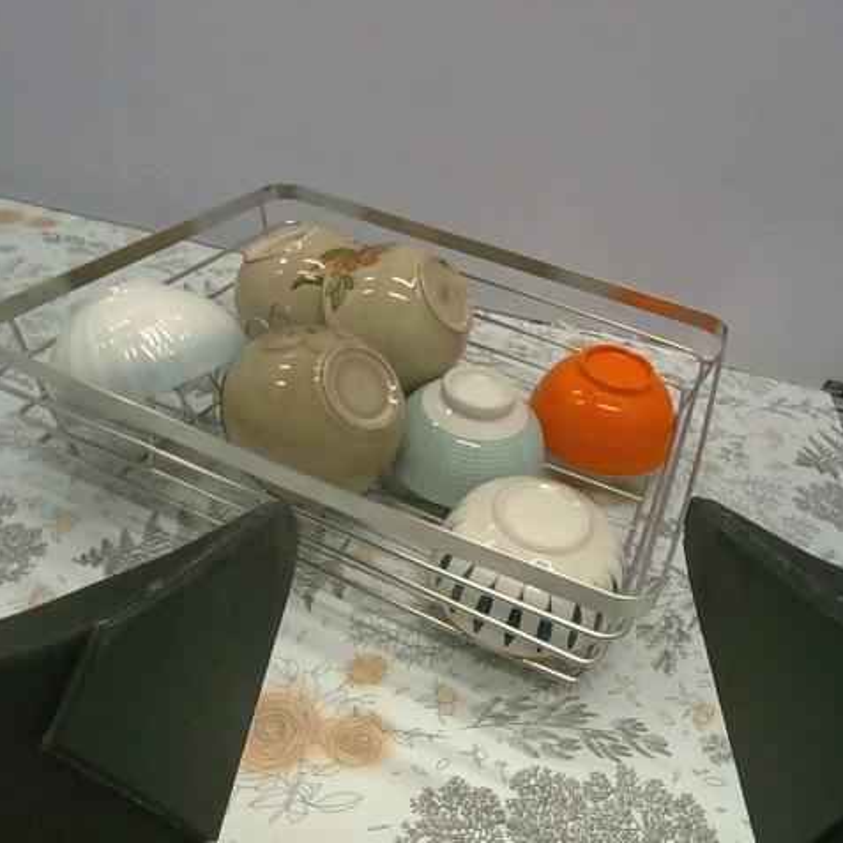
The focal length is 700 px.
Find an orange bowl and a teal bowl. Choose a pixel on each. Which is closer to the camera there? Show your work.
Orange bowl: pixel (603, 402), depth ≈ 48.4 cm
Teal bowl: pixel (472, 432), depth ≈ 43.7 cm
Comparison: 43.7 < 48.4
Closer: teal bowl
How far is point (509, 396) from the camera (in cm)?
45.2
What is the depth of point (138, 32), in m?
0.652
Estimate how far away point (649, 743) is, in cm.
36.9
